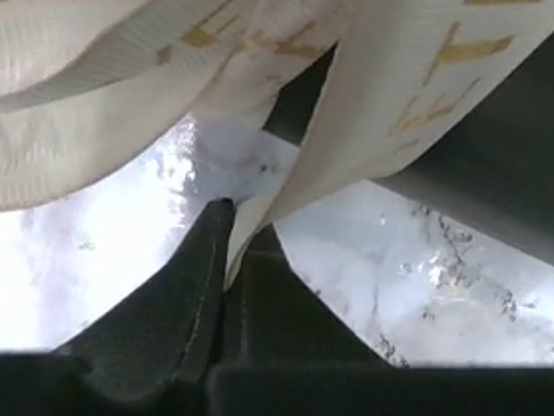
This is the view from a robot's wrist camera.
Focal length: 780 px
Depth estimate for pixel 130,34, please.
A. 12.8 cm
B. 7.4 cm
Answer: B
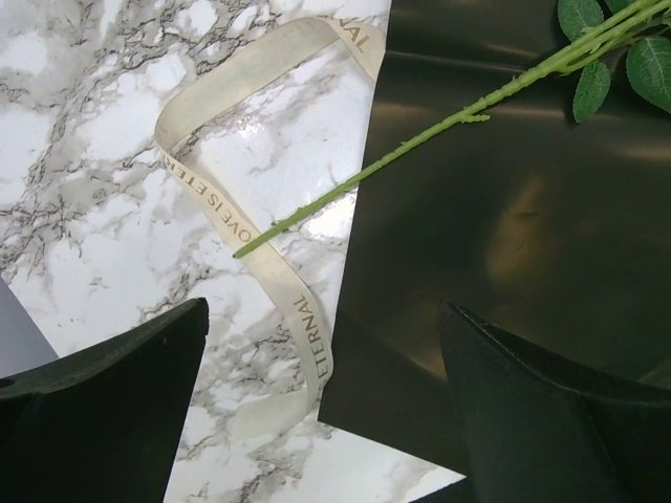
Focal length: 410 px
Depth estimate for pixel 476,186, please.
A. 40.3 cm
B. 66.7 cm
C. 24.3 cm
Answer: C
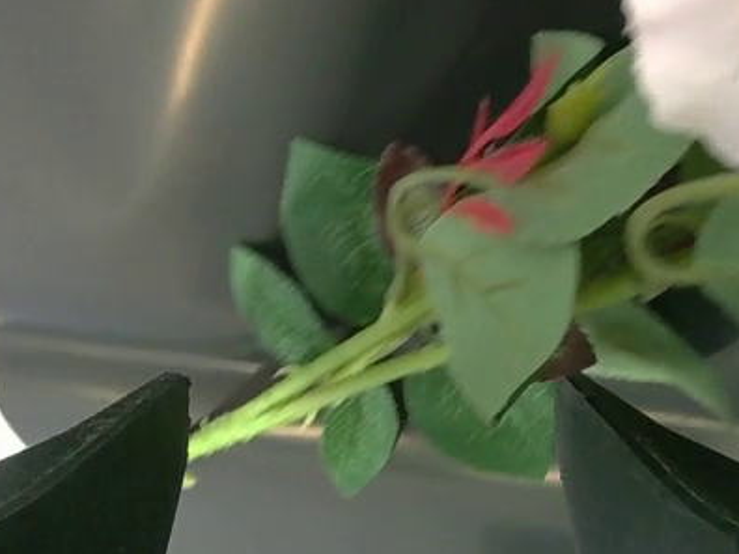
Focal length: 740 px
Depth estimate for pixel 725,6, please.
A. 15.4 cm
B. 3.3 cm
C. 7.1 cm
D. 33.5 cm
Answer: C
